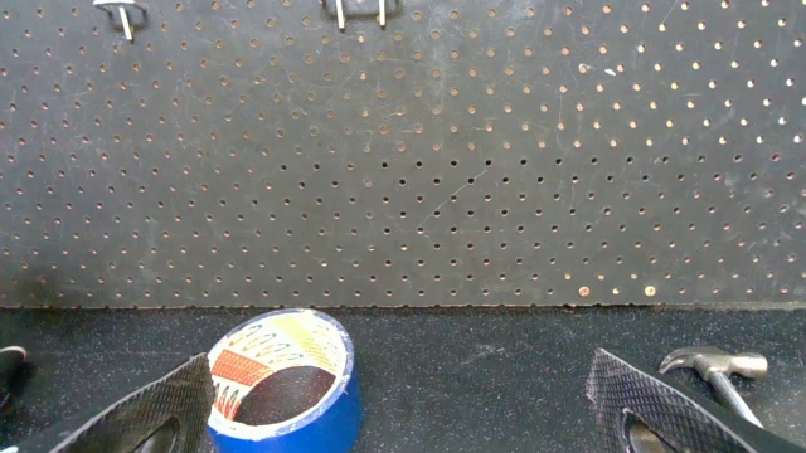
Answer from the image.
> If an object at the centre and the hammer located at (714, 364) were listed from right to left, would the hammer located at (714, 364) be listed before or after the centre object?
Before.
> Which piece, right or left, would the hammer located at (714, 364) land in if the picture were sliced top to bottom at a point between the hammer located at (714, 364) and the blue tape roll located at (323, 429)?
Right.
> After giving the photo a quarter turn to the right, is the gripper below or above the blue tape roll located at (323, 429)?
Below.
